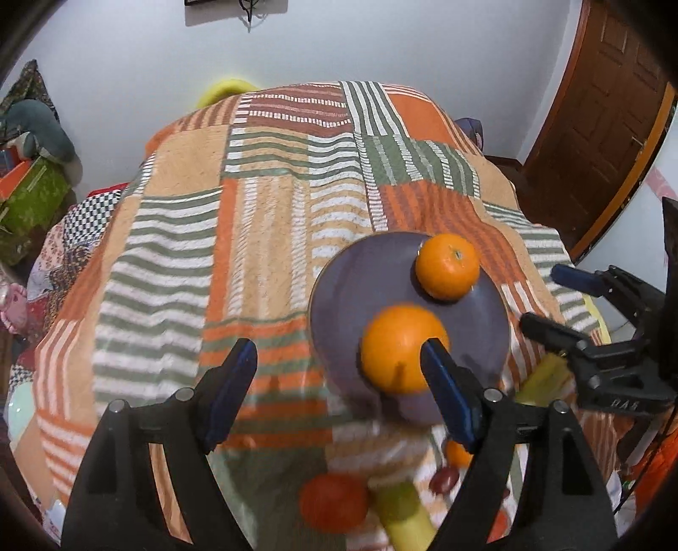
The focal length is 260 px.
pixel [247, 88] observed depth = 84.8 centimeters
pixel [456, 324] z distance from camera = 22.9 centimeters
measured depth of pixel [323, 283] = 23.1 centimeters
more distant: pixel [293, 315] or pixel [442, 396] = pixel [293, 315]
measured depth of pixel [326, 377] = 18.9 centimeters
